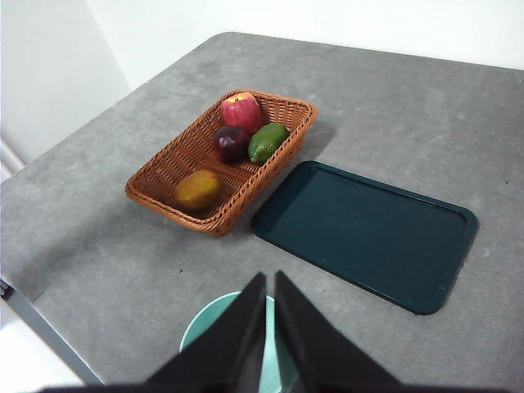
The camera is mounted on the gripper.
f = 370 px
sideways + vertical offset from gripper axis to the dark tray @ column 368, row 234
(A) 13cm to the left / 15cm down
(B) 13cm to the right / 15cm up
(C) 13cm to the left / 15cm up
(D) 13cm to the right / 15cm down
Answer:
(D) 13cm to the right / 15cm down
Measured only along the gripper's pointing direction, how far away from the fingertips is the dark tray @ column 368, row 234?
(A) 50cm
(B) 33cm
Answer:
(B) 33cm
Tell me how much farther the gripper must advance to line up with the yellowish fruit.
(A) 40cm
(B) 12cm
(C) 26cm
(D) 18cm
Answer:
(A) 40cm
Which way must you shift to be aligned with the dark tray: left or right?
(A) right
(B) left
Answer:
(A) right
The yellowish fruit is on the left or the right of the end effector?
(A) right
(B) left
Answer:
(B) left
